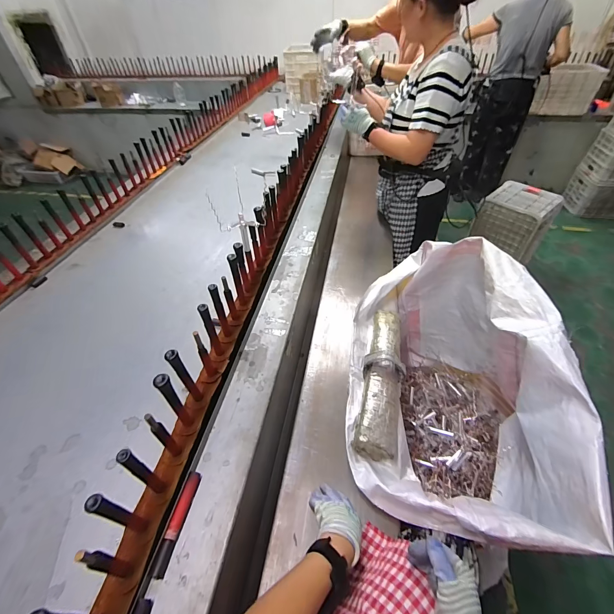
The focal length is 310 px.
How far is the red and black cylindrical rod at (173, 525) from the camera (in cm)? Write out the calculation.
Edge pixels: (196, 472), (154, 579)
Actual span ≈ 17.3 cm
Span in pixels = √((196 - 154)² + (579 - 472)²) = 115 px
Distance from the camera = focal length · actual span / span in pixels = 310 · 17.3 / 115 = 46.6 cm
